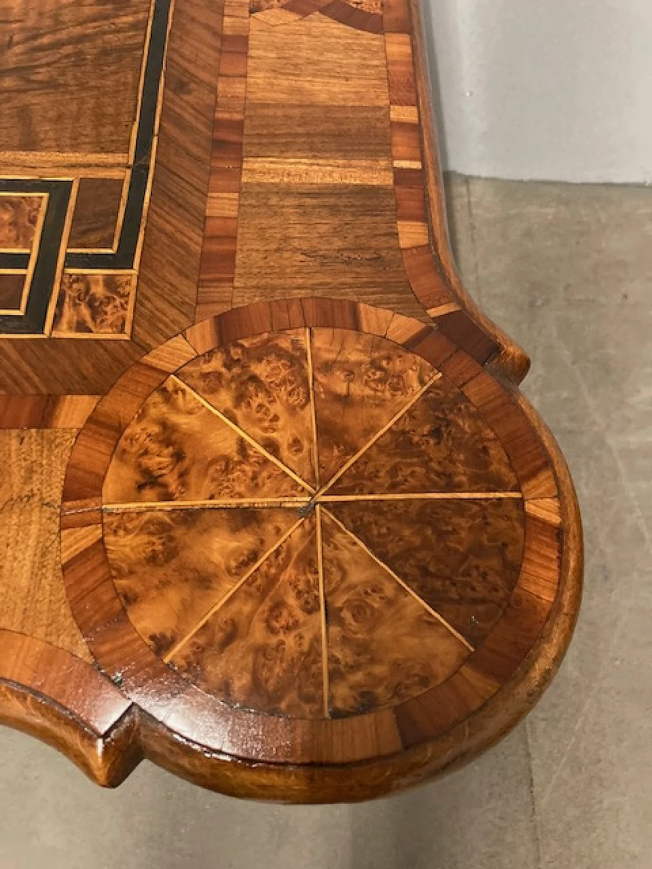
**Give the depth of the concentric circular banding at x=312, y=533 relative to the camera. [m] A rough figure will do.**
around 0.46 meters

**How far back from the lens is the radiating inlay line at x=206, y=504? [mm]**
around 470 millimeters

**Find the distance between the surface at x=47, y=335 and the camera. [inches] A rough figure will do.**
around 20 inches

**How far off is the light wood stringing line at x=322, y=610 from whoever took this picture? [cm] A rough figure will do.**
around 45 centimeters

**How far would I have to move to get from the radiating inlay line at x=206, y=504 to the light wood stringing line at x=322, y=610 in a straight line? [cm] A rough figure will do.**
around 6 centimeters

